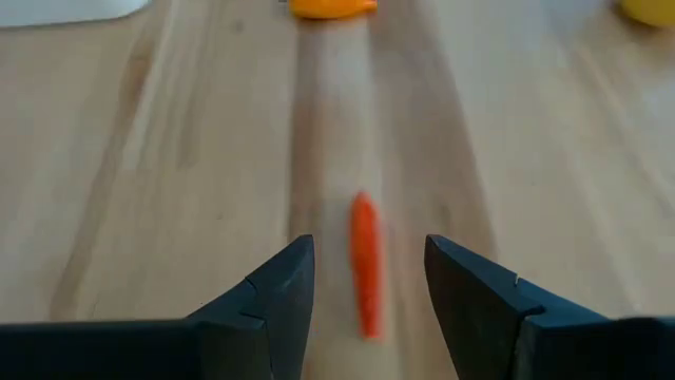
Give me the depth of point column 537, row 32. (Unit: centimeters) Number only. 19.5
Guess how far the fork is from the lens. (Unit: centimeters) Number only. No fork visible
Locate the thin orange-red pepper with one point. column 364, row 265
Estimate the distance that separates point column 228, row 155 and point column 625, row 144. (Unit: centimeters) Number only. 18.9
